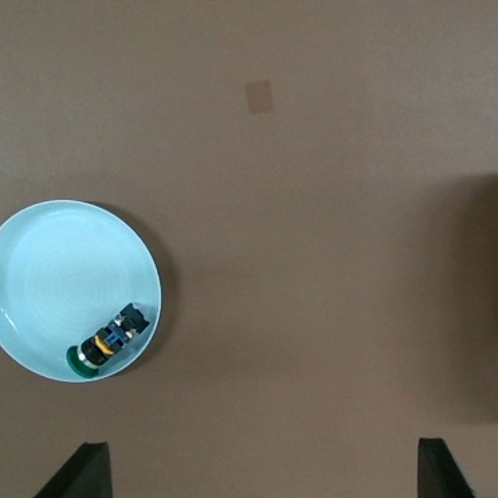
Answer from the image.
> which direction should the robot hand go, and how much, to face the pale blue round dish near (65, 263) straight on
a) 231 mm to the left / 19 mm up
b) 231 mm to the right / 19 mm up
a)
> How far must the end effector move forward until its tips are level with the pale blue round dish?
a) 260 mm
b) 368 mm
c) 184 mm
b)
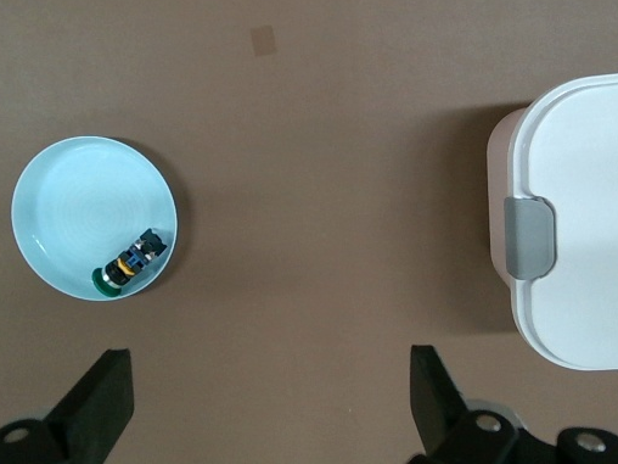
> which direction should the robot hand go, and how much, to face the pale blue round dish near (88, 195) straight on
a) 235 mm to the right / 9 mm up
b) 235 mm to the left / 9 mm up
b)
> How far must the end effector move forward until its tips are level with the pale blue round dish?
a) 613 mm
b) 369 mm
b)
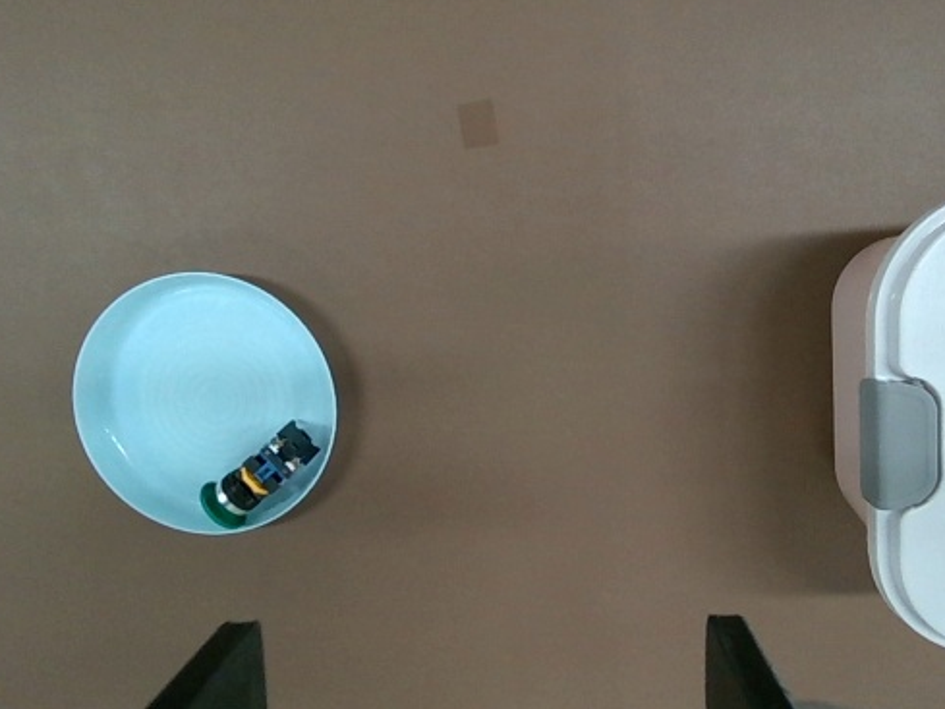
> which direction should the robot hand go, and how much, to face the pale blue round dish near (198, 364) straight on
a) 231 mm to the left / 19 mm up
b) 231 mm to the right / 19 mm up
a)
> How far must the end effector move forward until its tips are level with the pale blue round dish?
a) 1321 mm
b) 697 mm
c) 368 mm
c)
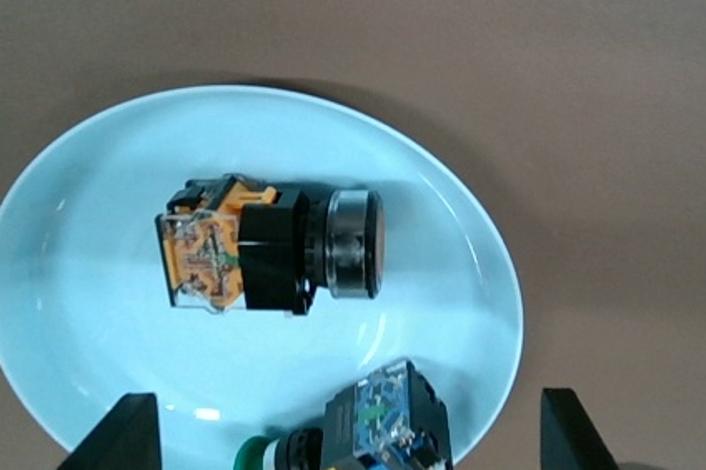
> How far must the end effector move forward until its tips are level with the light blue plate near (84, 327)?
a) 80 mm
b) 274 mm
c) 148 mm
a)
